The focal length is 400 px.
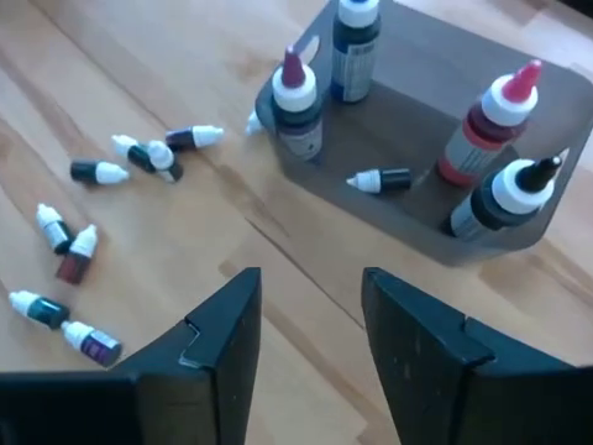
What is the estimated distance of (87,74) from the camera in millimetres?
392

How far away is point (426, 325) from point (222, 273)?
0.847 ft

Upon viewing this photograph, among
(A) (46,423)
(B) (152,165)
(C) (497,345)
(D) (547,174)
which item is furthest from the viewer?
(B) (152,165)

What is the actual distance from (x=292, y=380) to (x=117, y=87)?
12.36 inches

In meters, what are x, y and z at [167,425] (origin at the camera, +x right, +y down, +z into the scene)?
(-0.012, 0.020, 0.038)

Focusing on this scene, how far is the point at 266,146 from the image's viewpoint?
1.163 feet

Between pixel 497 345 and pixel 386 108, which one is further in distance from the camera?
pixel 386 108

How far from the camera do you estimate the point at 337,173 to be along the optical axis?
34.0cm

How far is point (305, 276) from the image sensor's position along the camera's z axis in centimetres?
31.3

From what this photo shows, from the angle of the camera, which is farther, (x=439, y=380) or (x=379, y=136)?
(x=379, y=136)

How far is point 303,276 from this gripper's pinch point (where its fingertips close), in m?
0.205

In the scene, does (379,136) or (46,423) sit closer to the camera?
(46,423)

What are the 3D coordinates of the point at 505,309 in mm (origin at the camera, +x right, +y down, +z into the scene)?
(153, 64, 298)

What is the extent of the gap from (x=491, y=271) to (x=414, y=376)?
0.262 m

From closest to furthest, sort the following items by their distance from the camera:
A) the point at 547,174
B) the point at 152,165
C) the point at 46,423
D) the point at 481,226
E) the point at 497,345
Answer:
the point at 46,423, the point at 497,345, the point at 547,174, the point at 481,226, the point at 152,165

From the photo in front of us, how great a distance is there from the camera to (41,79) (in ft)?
1.291

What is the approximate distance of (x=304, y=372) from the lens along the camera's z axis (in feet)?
0.948

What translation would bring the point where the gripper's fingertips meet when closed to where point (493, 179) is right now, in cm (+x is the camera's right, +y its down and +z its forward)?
(10.8, -4.3, 12.8)

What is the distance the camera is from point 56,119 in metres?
0.377

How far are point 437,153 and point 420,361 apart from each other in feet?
0.967

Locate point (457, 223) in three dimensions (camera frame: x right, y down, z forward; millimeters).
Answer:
(113, 0, 285)

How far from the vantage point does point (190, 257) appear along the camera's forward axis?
323 millimetres

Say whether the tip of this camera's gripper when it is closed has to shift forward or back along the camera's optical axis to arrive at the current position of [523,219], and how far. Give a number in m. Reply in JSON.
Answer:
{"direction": "forward", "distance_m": 0.127}

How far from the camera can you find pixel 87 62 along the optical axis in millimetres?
397

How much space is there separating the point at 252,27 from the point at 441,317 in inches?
15.50

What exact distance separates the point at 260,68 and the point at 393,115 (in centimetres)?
13.4

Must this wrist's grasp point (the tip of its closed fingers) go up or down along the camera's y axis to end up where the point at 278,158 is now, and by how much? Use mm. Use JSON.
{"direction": "up", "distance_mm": 69}
